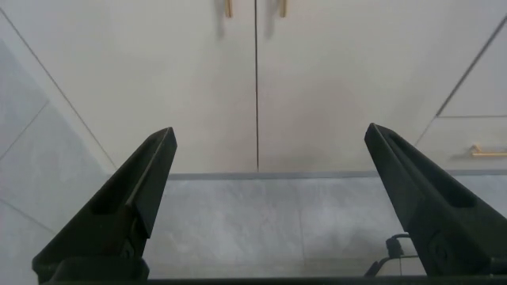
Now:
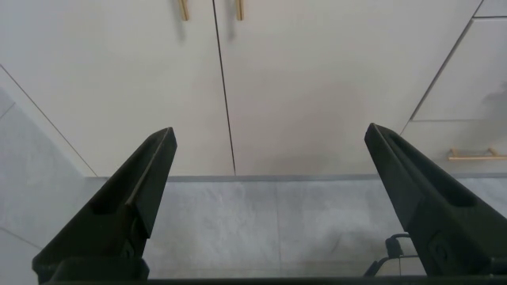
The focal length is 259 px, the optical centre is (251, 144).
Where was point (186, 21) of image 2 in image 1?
[229, 18]
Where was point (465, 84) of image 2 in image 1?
[493, 80]
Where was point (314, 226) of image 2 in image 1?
[336, 223]
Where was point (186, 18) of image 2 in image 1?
[230, 15]
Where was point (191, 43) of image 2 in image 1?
[229, 40]
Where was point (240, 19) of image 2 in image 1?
[282, 16]
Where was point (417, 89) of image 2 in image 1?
[445, 86]
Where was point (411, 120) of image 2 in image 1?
[437, 116]
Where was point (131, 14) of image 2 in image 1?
[174, 12]
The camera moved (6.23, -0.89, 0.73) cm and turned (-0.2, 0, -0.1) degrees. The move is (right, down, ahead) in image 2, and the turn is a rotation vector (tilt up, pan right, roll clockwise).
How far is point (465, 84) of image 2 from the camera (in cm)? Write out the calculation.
In image 1: (493, 80)
Lens distortion: too large to triangulate
Depth by eye ≈ 48.4 cm
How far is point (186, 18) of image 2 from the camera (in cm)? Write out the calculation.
In image 1: (230, 15)
Lens distortion: small
Corrected for the turn = (230, 15) rotated by (0.2, 0, 0.1) degrees = (230, 14)
Disparity in x = 230 - 186 = 44 px
Pixels from centre = 230 - 251 = -21 px
Depth = (focal length · move right - pixels from centre · move ahead) / disparity = (259 · 6.23 - (-21) · 0.73) / 44 = (1613.57 - (-15.33)) / 44 = 1628.9 / 44 = 37.0 cm
